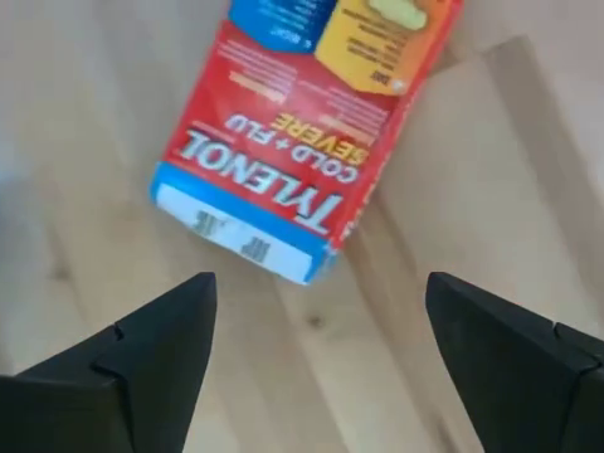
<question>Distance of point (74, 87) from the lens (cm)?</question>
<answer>17.9</answer>
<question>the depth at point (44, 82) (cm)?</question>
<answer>18.0</answer>
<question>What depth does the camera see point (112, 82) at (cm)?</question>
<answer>17.7</answer>
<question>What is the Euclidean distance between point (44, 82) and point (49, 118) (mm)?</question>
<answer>16</answer>
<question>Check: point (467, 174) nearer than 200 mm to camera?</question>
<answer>Yes.</answer>
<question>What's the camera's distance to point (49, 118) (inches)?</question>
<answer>7.1</answer>
